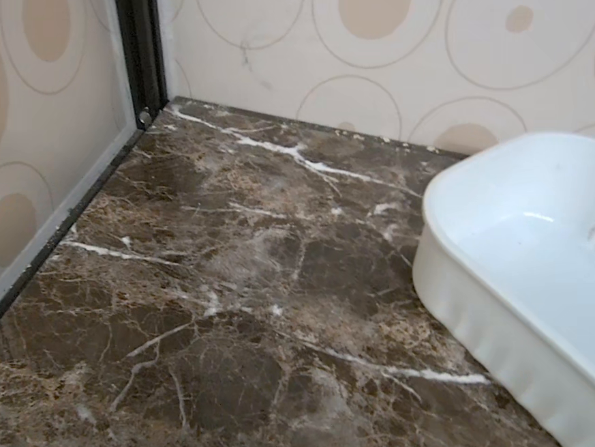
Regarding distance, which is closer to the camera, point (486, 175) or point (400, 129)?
point (486, 175)

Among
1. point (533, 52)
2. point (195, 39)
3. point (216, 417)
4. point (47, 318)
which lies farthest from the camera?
point (195, 39)

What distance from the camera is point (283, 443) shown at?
9.51 inches

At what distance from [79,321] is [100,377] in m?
0.044

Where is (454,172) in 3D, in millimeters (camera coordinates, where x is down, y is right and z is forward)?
(-27, 95, 314)

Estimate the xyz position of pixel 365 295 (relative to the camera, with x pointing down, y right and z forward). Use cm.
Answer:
(4.8, 4.4, 32.2)

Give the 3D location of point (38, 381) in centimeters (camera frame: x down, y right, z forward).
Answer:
(8.8, -15.5, 24.5)

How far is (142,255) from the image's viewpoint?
32.1 cm

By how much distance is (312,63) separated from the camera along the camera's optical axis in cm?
46.1

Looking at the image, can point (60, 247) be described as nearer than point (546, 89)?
Yes

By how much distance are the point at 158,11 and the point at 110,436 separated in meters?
0.376

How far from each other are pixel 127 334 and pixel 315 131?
0.259 metres

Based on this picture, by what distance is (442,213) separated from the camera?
319 millimetres

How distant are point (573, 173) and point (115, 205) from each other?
1.106 feet

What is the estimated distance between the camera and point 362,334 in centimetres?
30.0

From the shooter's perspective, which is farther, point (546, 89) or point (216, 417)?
point (546, 89)

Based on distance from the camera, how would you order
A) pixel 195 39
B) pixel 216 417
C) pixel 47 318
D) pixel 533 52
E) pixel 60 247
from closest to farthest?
pixel 216 417
pixel 47 318
pixel 60 247
pixel 533 52
pixel 195 39

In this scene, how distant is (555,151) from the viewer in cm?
35.8

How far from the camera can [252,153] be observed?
41.8cm

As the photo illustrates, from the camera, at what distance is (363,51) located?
447mm

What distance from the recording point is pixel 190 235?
34.1 cm

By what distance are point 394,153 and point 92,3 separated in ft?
0.968

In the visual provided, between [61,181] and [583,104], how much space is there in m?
0.454
